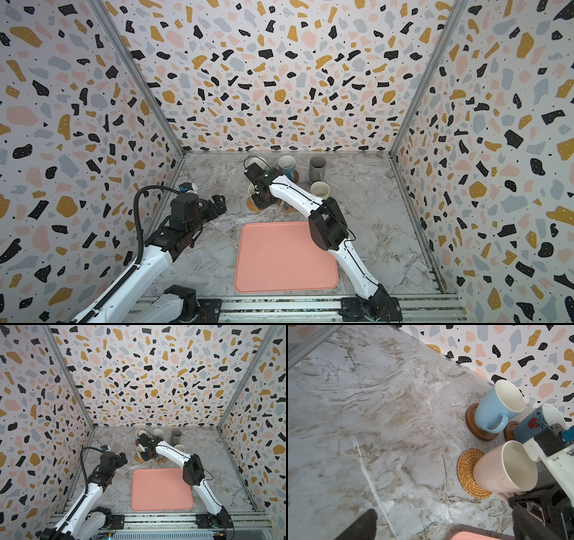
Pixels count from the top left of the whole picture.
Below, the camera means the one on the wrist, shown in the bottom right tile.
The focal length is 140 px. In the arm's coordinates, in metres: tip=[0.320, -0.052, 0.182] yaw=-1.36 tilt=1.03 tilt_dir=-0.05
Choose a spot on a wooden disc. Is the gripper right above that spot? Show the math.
Wooden disc: pixel (471, 419)
Spot straight below the gripper: (404, 517)
Gap right in the image ≈ 0.145 m
Gap up in the image ≈ 0.214 m
Image right, in the arm's axes = (cos(yaw), sin(yaw)) = (cos(-1.36), sin(-1.36)) = (0.209, -0.978)
Image up, in the arm's axes = (-sin(yaw), cos(yaw)) = (0.978, 0.209)
Move = gap right × image right + gap up × image up = 0.145 × (0.209, -0.978) + 0.214 × (0.978, 0.209) = (0.240, -0.097) m
New position = tip + move = (0.320, -0.052) + (0.240, -0.097) = (0.560, -0.149) m
Length of the move = √(0.240² + (-0.097)²) = 0.259 m
Lined up (within 0.02 m)? 0.259 ≥ 0.02, so no
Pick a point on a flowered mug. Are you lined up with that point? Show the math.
Flowered mug: pixel (528, 427)
Spot straight below the gripper: (404, 517)
Gap right in the image ≈ 0.277 m
Gap up in the image ≈ 0.188 m
Image right, in the arm's axes = (cos(yaw), sin(yaw)) = (cos(-1.36), sin(-1.36)) = (0.209, -0.978)
Image up, in the arm's axes = (-sin(yaw), cos(yaw)) = (0.978, 0.209)
Move = gap right × image right + gap up × image up = 0.277 × (0.209, -0.978) + 0.188 × (0.978, 0.209) = (0.242, -0.232) m
New position = tip + move = (0.320, -0.052) + (0.242, -0.232) = (0.562, -0.284) m
Length of the move = √(0.242² + (-0.232)²) = 0.335 m
Lined up (within 0.02 m)? 0.335 ≥ 0.02, so no
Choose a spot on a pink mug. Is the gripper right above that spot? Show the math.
Pink mug: pixel (490, 470)
Spot straight below the gripper: (404, 517)
Gap right in the image ≈ 0.123 m
Gap up in the image ≈ 0.065 m
Image right, in the arm's axes = (cos(yaw), sin(yaw)) = (cos(-1.36), sin(-1.36)) = (0.209, -0.978)
Image up, in the arm's axes = (-sin(yaw), cos(yaw)) = (0.978, 0.209)
Move = gap right × image right + gap up × image up = 0.123 × (0.209, -0.978) + 0.065 × (0.978, 0.209) = (0.089, -0.107) m
New position = tip + move = (0.320, -0.052) + (0.089, -0.107) = (0.409, -0.159) m
Length of the move = √(0.089² + (-0.107)²) = 0.139 m
Lined up (within 0.02 m)? 0.139 ≥ 0.02, so no
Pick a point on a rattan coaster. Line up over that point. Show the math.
Rattan coaster: pixel (464, 472)
Spot straight below the gripper: (404, 517)
Gap right in the image ≈ 0.117 m
Gap up in the image ≈ 0.079 m
Image right, in the arm's axes = (cos(yaw), sin(yaw)) = (cos(-1.36), sin(-1.36)) = (0.209, -0.978)
Image up, in the arm's axes = (-sin(yaw), cos(yaw)) = (0.978, 0.209)
Move = gap right × image right + gap up × image up = 0.117 × (0.209, -0.978) + 0.079 × (0.978, 0.209) = (0.102, -0.098) m
New position = tip + move = (0.320, -0.052) + (0.102, -0.098) = (0.422, -0.150) m
Length of the move = √(0.102² + (-0.098)²) = 0.141 m
Lined up already (within 0.02 m)? 0.141 ≥ 0.02, so no
